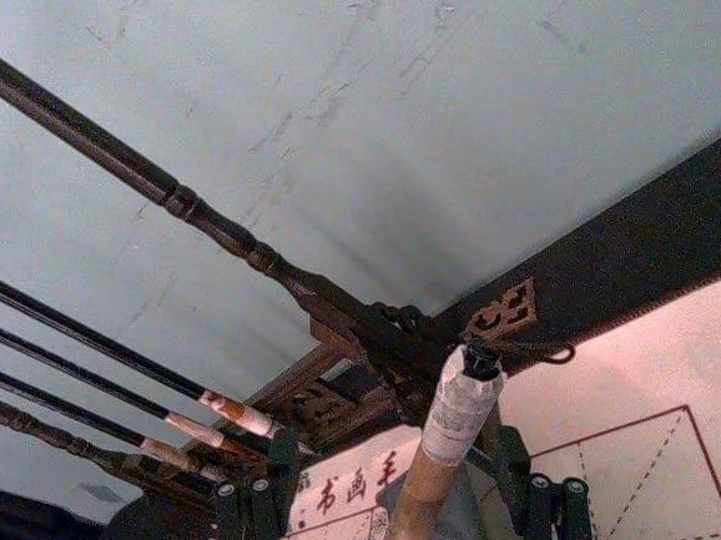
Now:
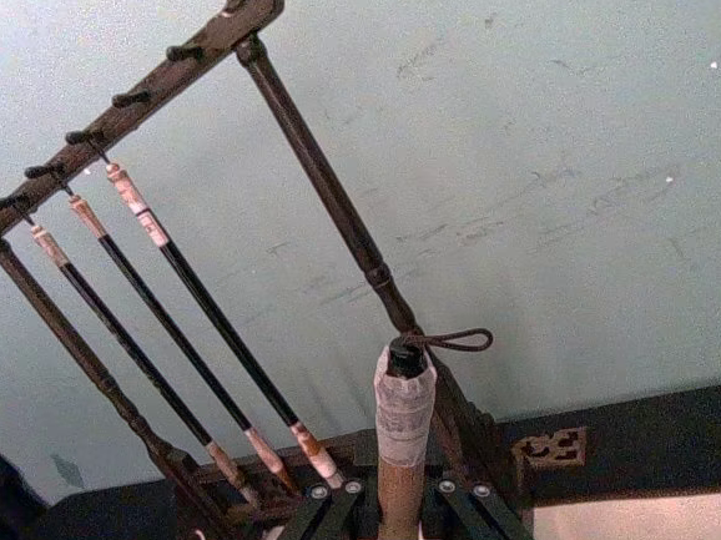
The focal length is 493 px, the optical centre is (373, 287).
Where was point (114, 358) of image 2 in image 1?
[69, 382]
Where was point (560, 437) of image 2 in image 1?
[509, 297]
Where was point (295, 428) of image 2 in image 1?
[204, 399]
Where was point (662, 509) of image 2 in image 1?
[621, 339]
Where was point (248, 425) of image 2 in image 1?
[166, 412]
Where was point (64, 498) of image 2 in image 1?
[115, 514]
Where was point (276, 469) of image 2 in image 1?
[217, 443]
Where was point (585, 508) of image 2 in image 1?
[545, 365]
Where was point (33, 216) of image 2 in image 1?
out of view
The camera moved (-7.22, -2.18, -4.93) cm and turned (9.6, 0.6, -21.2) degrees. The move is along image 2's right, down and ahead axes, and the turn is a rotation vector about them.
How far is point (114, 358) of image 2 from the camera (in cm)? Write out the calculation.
In image 1: (69, 382)
Lens distortion: small
Without the rotation = (69, 382) rotated by (-9.6, -0.6, 21.2) degrees = (24, 346)
Disparity in x = 24 - 114 = -90 px
Pixels from centre = 24 - 373 = -349 px
Depth = (focal length * move right - pixels from centre * move ahead) / disparity = (493 * (-7.22) - (-349) * (-4.93)) / (-90) = (-3559.46 - 1720.57) / (-90) = -5280.03 / (-90) = 58.7 cm
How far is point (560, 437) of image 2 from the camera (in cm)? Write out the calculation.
In image 1: (509, 297)
Lens distortion: small
Without the rotation = (509, 297) rotated by (-9.6, -0.6, 21.2) degrees = (479, 428)
Disparity in x = 479 - 560 = -81 px
Pixels from centre = 479 - 373 = 106 px
Depth = (focal length * move right - pixels from centre * move ahead) / disparity = (493 * (-7.22) - 106 * (-4.93)) / (-81) = (-3559.46 - (-522.58)) / (-81) = -3036.88 / (-81) = 37.5 cm
